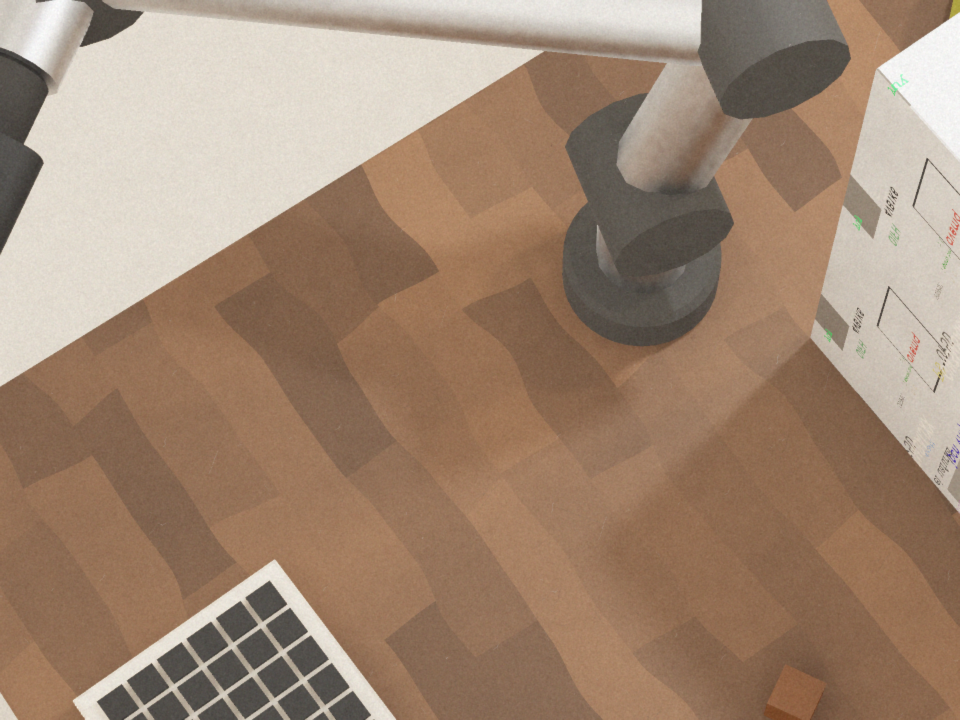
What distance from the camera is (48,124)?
96.90 inches

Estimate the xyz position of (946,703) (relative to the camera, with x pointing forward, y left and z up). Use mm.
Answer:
(1472, -246, -181)

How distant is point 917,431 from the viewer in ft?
4.903

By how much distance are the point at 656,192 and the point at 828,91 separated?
0.232 metres

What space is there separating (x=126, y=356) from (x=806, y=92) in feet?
1.422

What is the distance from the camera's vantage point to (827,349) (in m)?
1.541

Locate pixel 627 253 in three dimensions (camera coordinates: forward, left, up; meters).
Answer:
(1.438, -0.076, 0.055)

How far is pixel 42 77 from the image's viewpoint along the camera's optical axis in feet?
4.612

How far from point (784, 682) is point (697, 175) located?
270mm

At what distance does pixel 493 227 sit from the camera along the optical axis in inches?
62.32

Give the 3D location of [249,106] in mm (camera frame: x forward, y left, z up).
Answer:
(2465, 204, 224)

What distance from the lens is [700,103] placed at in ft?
4.450

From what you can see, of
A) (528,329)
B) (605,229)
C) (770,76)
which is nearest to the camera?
(770,76)

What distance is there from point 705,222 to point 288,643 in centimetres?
31.2

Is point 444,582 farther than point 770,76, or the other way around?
point 444,582

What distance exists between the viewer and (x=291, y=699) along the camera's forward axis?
4.791 ft

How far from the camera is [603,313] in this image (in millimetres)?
1526

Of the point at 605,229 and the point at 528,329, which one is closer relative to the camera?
the point at 605,229

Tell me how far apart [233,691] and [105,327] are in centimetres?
23.1

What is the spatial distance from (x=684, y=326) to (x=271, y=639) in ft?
0.938

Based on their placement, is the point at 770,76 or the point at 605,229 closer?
the point at 770,76

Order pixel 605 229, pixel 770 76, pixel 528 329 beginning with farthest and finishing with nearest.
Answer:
pixel 528 329
pixel 605 229
pixel 770 76

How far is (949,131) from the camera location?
4.112 ft
